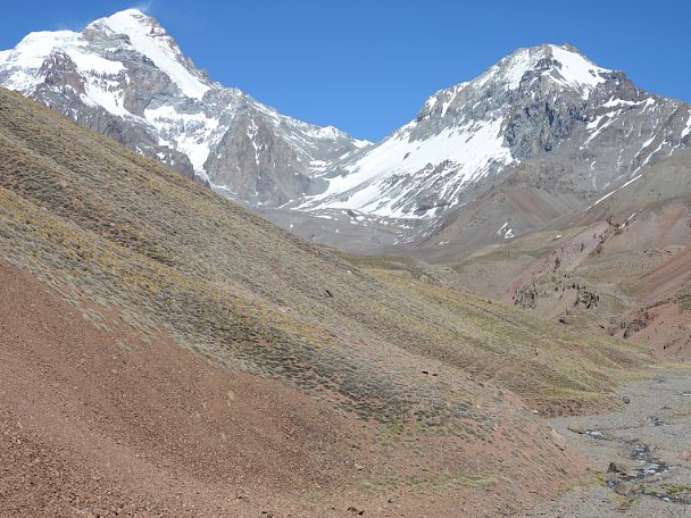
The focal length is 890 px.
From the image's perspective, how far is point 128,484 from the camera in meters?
22.6

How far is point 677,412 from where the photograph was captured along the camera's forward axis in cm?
5185

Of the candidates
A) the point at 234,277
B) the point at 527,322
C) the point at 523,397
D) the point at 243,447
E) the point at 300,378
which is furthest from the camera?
the point at 527,322

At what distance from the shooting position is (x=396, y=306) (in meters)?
52.9

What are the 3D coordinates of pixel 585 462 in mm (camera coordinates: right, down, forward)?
(9804, 8324, 35663)

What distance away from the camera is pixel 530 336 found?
214ft

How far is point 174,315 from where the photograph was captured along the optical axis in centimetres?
3235

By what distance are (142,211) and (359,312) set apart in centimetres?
1227

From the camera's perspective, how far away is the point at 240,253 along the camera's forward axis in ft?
141

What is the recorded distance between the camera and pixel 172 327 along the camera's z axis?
31479 mm

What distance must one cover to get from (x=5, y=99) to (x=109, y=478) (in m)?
28.1

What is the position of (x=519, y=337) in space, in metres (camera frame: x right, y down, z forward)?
(12.44, 5.64, 62.45)

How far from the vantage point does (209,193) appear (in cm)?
5268

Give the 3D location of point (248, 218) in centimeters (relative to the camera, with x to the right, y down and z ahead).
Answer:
(-552, -236, 5227)

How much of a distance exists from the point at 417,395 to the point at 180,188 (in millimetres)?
20538

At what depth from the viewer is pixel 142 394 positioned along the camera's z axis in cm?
2688

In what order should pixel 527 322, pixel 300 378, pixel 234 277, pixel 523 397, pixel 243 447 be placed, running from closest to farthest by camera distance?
pixel 243 447
pixel 300 378
pixel 234 277
pixel 523 397
pixel 527 322

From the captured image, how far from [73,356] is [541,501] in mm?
15890

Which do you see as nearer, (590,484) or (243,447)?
(243,447)

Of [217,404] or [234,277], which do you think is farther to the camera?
[234,277]

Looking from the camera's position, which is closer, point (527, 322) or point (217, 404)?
point (217, 404)

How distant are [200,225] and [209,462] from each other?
1913 cm

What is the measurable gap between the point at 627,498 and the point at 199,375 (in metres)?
15.7
